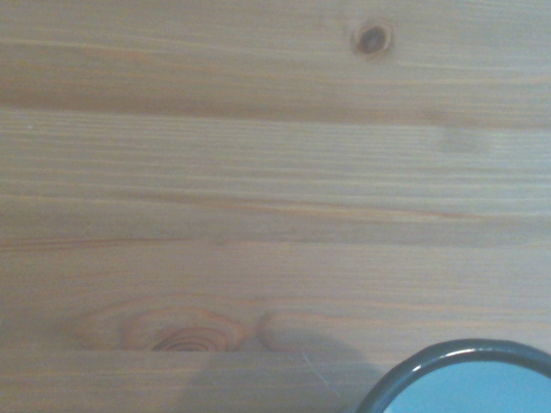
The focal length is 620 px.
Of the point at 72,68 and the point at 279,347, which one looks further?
the point at 72,68

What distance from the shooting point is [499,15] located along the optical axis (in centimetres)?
32.6

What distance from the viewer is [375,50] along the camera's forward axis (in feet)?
1.006

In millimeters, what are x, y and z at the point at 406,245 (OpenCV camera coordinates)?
(56, 17, 269)

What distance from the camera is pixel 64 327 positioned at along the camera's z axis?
236 mm

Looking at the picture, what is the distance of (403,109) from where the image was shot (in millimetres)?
296

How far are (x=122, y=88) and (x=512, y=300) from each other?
193mm

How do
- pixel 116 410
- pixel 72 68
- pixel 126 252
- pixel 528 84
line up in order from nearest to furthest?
1. pixel 116 410
2. pixel 126 252
3. pixel 72 68
4. pixel 528 84

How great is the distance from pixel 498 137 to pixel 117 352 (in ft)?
0.645

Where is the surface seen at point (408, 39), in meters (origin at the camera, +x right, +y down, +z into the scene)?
(0.066, -0.083, 0.312)

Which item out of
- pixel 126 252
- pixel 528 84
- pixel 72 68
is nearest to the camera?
pixel 126 252

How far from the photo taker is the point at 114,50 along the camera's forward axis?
28.6 cm

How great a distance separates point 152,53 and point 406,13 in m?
0.130

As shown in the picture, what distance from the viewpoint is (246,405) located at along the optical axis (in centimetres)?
23.5

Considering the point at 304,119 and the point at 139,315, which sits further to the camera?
the point at 304,119

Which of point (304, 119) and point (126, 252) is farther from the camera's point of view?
point (304, 119)

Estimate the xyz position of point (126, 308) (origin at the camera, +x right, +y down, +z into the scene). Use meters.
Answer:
(-0.058, 0.040, 0.242)

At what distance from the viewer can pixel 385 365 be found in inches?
9.79

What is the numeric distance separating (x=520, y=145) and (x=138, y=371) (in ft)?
0.657

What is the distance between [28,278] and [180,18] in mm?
141

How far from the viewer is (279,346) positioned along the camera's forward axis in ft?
0.805

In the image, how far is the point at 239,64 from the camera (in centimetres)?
29.3

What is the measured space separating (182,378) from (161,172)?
8.7 centimetres
